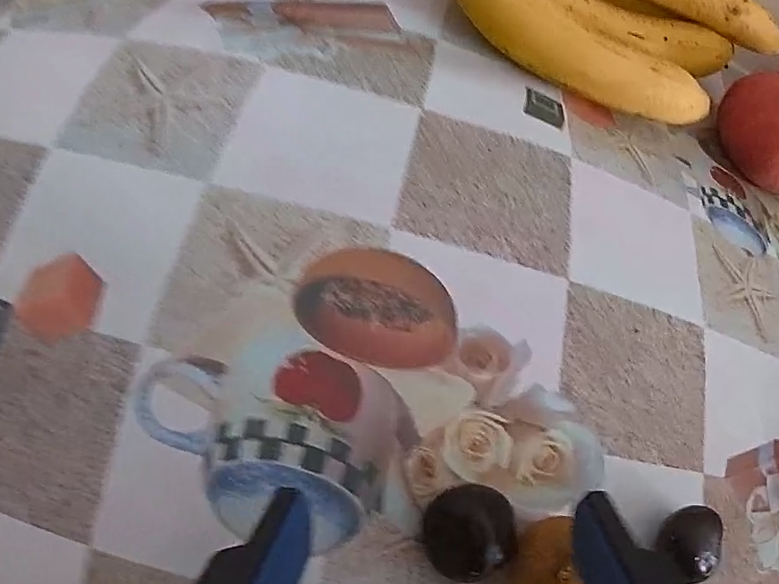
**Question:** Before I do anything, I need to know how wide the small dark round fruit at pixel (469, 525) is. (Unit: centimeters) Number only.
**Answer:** 2.5

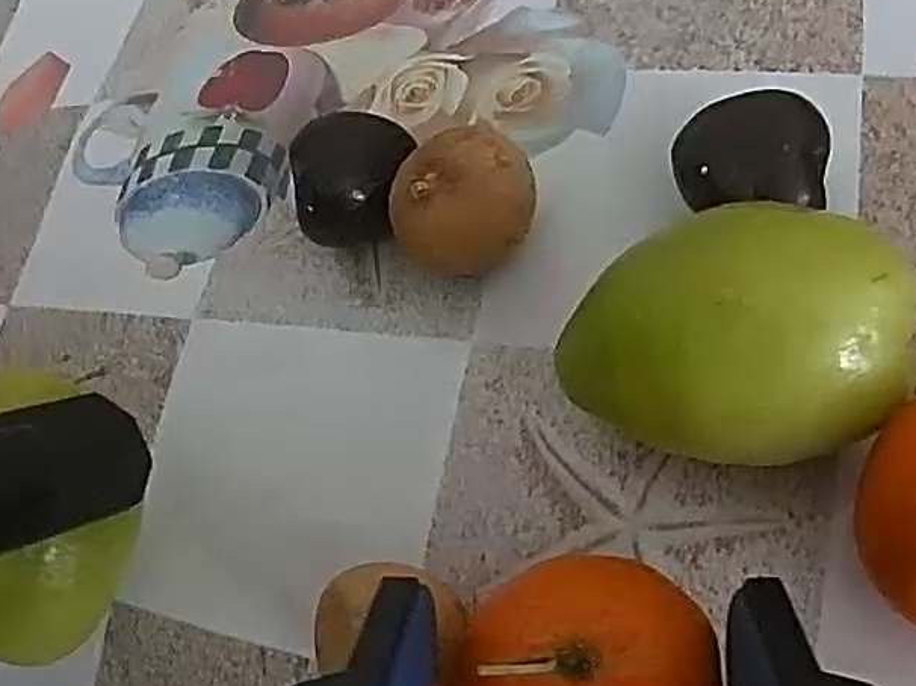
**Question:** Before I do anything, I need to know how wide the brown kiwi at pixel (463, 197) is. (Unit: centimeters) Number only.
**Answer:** 2.7

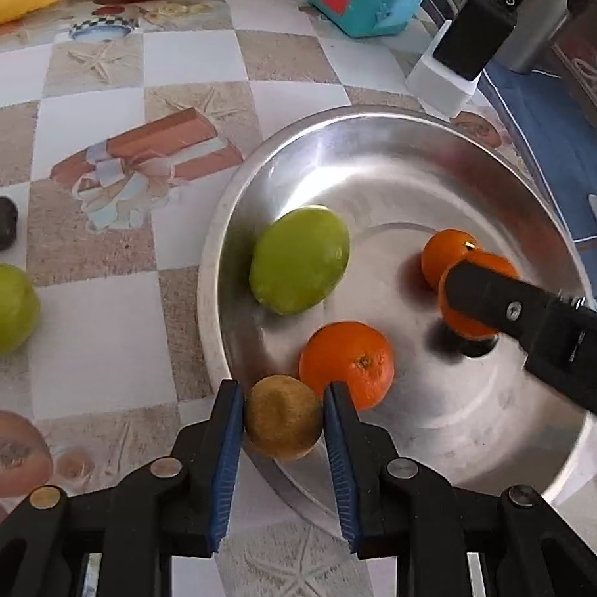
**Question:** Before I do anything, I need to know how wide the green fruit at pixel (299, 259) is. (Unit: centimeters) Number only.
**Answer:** 5.0

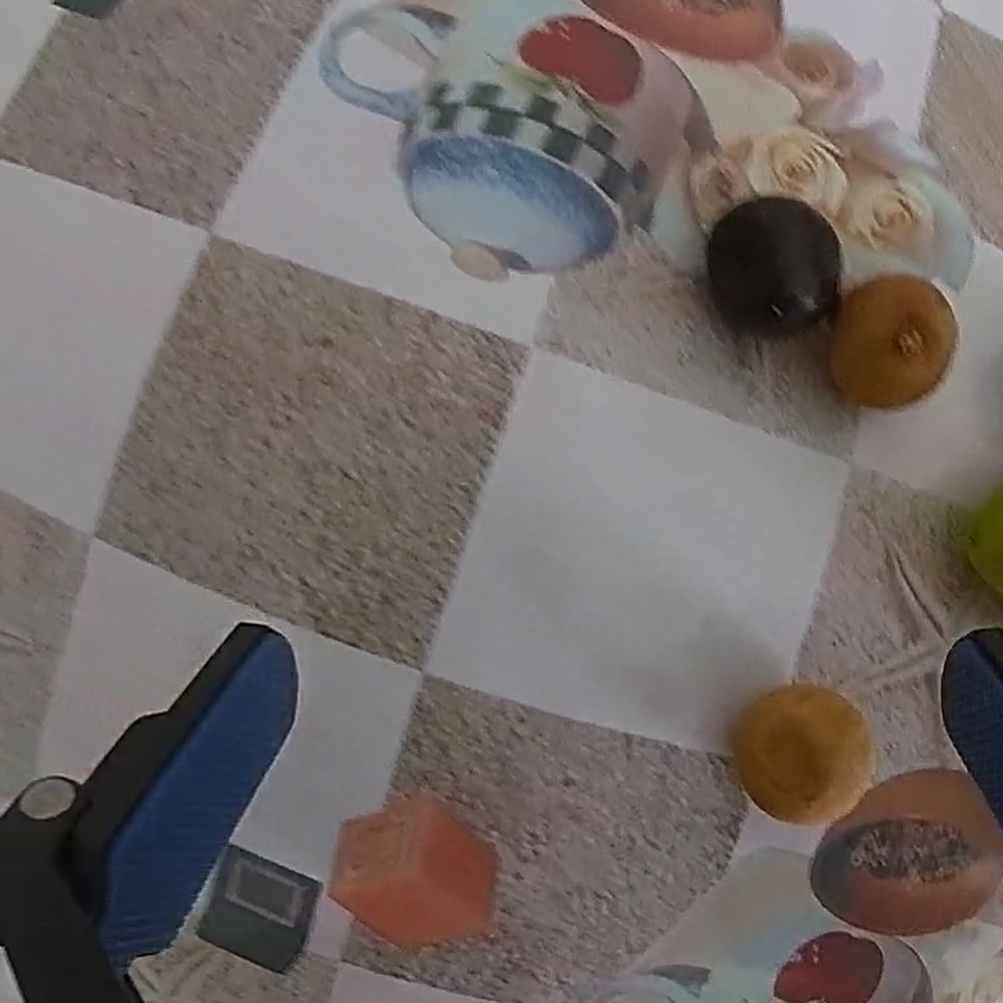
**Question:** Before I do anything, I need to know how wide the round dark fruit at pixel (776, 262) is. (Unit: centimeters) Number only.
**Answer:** 2.5

